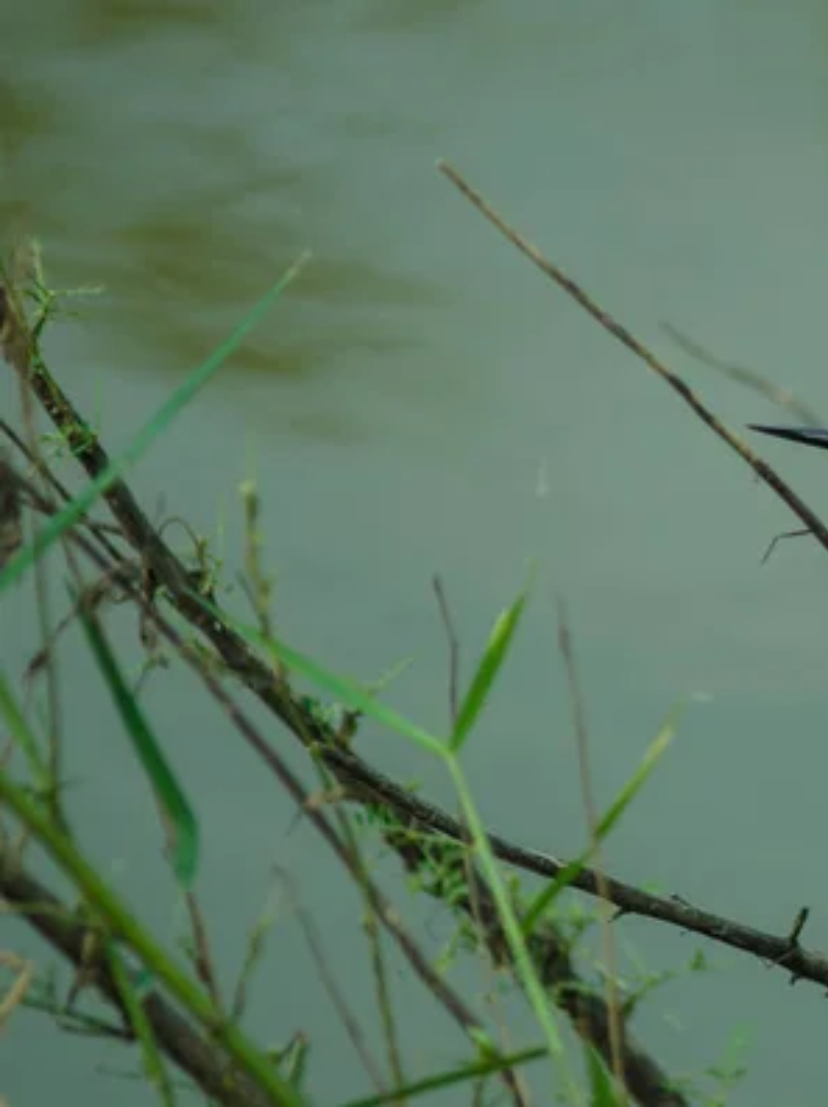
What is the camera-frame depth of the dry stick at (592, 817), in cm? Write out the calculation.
Edges: (561, 598), (625, 1096)
True span across the view ≈ 15.1 cm
Span in pixels = √((625 − 561)² + (1096 − 598)²) = 502 px
Focal length ≈ 26150 px
Depth = focal length × true span / span in pixels = 26150 × 15.1 / 502 = 786.6 cm
